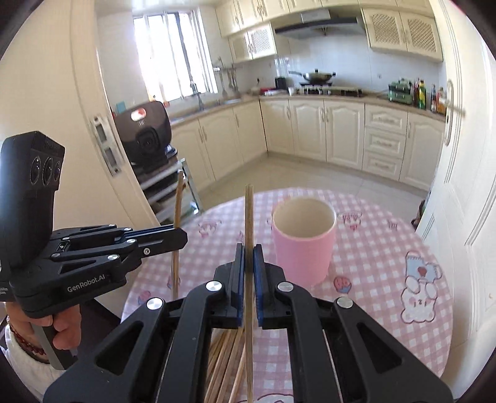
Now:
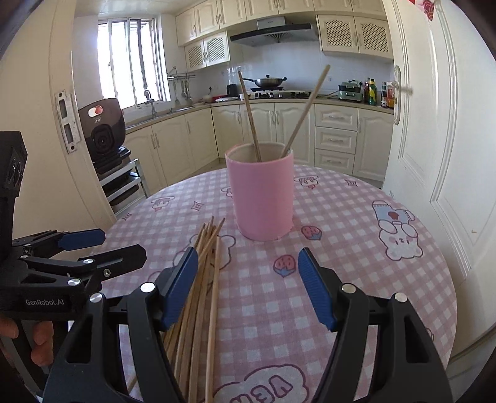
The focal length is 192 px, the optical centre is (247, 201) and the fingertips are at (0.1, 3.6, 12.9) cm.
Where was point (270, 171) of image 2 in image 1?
[312, 243]
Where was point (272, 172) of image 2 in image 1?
[314, 243]
